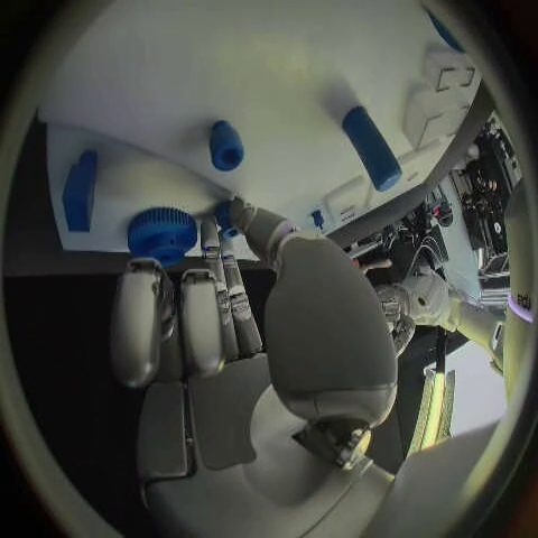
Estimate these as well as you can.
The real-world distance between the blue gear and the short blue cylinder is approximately 0.080 meters.
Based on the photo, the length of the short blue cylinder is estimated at 0.019 meters.
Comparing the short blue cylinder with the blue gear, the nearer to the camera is the short blue cylinder.
